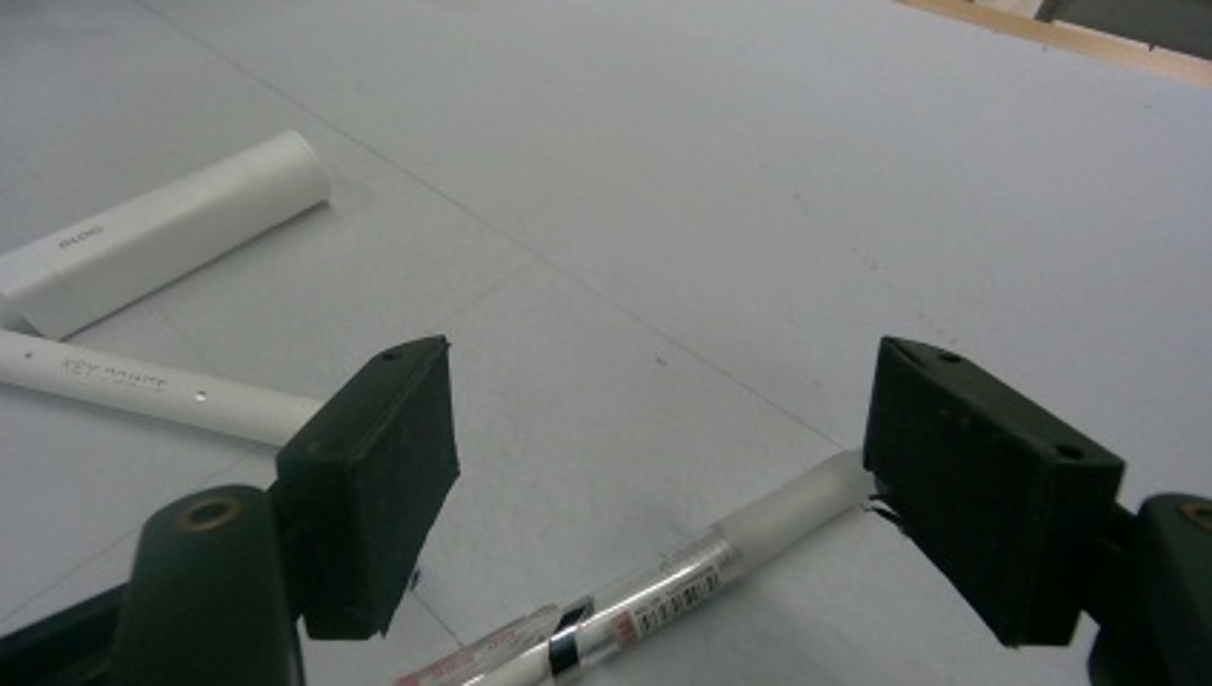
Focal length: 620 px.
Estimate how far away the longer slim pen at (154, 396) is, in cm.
14.2
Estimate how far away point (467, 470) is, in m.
0.149
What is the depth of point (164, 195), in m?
0.181
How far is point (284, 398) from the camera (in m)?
0.146
